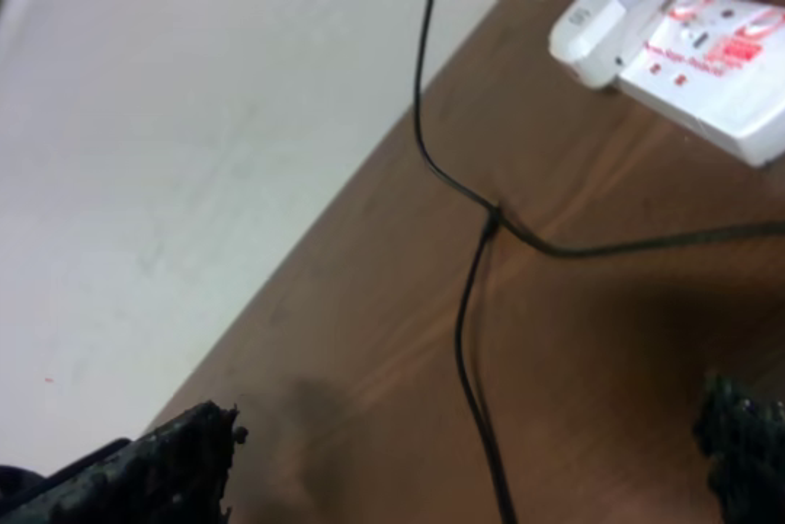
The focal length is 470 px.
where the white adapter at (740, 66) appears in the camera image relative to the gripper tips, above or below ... above
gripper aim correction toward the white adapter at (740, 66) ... 13.8 cm right / 6.3 cm up
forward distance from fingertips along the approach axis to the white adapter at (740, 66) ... 16.9 cm
